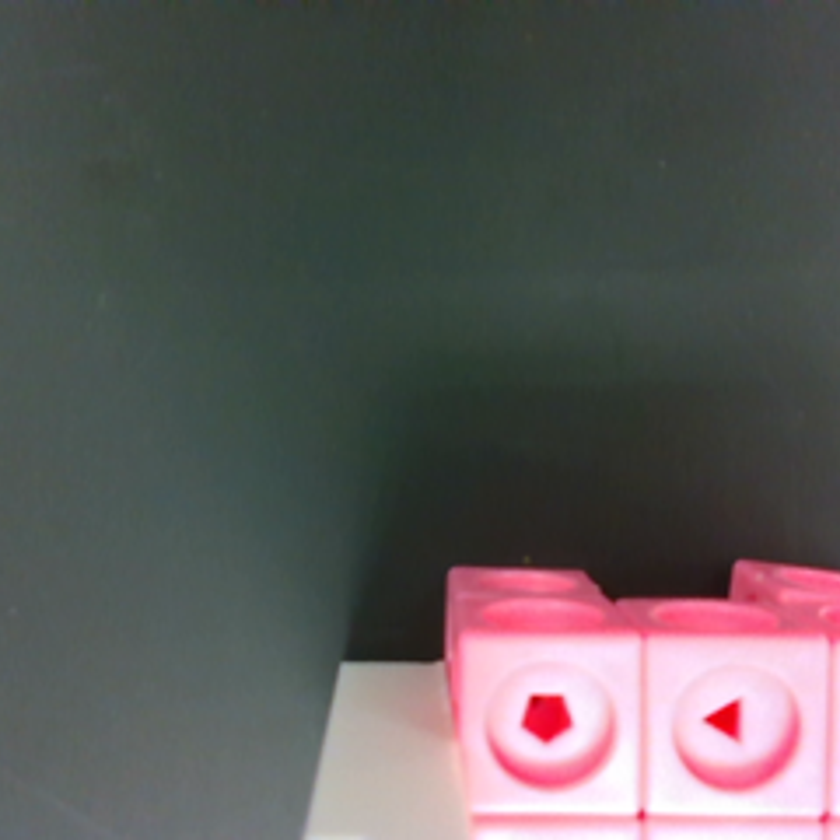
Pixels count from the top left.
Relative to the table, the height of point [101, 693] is 0 mm.
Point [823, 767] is 40 mm above the table.
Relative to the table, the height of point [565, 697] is 41 mm.
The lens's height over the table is 152 mm.
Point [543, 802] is 41 mm above the table.
